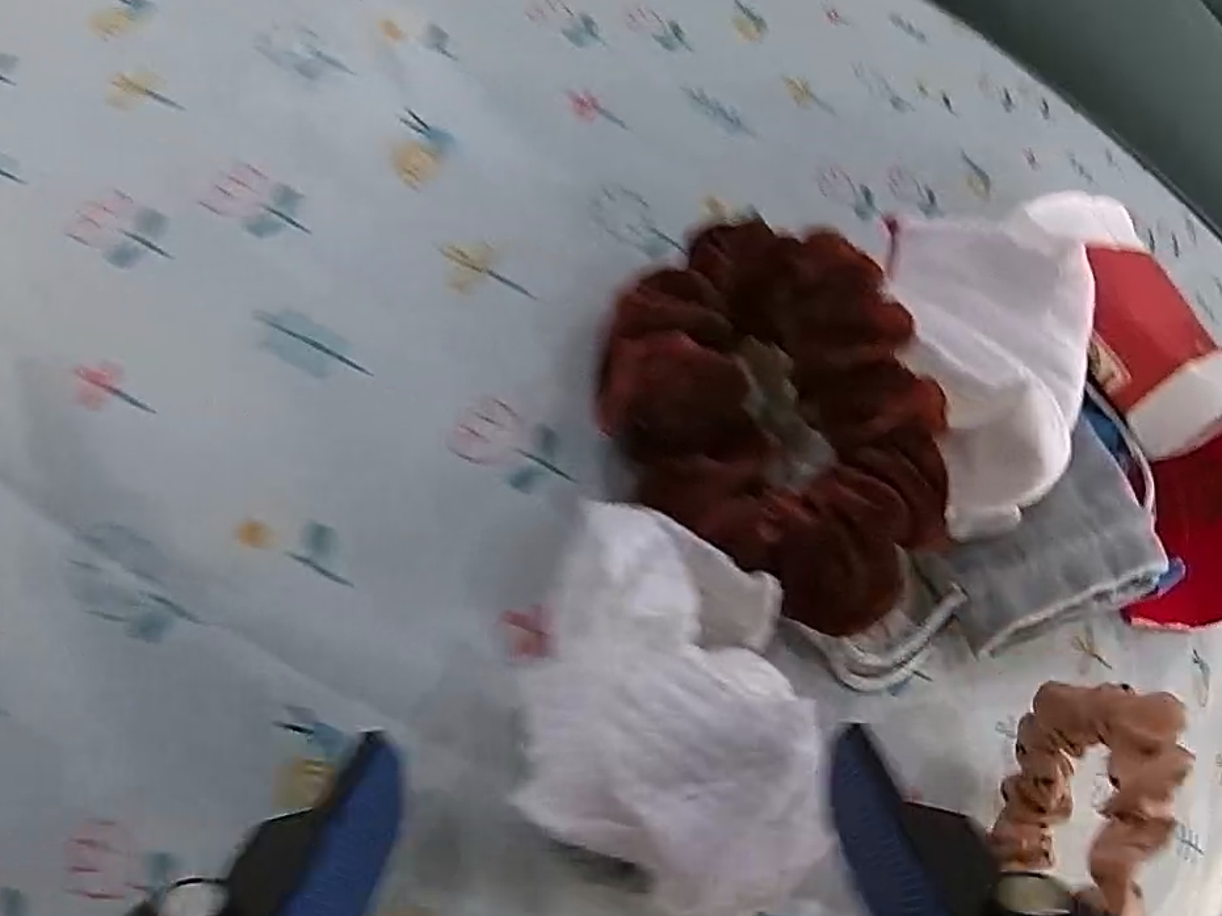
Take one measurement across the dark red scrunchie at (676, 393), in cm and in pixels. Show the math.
Actual size ≈ 8.0 cm
Opposite edges: (632, 285), (945, 526)
Size in the image = √((945 − 632)² + (526 − 285)²) = 395 px
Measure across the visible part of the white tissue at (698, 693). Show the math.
Actual size ≈ 5.2 cm
Opposite edges: (635, 865), (744, 572)
Size in the image = √((744 − 635)² + (865 − 572)²) = 313 px
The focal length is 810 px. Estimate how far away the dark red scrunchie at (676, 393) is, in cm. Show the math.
Depth = focal length × actual size / size in the image = 810 × 8.0 / 395 = 16.4 cm
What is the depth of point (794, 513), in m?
0.146
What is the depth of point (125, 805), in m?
0.114
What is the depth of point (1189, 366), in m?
0.190
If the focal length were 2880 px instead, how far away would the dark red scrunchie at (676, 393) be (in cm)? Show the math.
Depth = focal length × actual size / size in the image = 2880 × 8.0 / 395 = 58.3 cm
